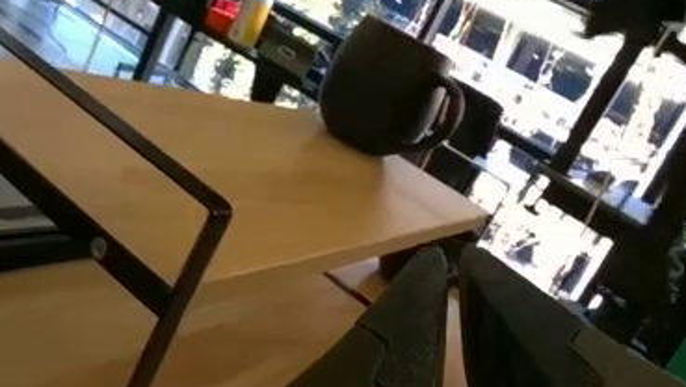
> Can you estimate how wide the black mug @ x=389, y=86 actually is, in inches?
Around 5 in.
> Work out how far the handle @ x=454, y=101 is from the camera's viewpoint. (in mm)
Around 525 mm.
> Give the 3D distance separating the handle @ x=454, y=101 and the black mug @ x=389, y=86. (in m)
Around 0.06 m.
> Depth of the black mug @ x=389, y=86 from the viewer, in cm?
Around 50 cm.
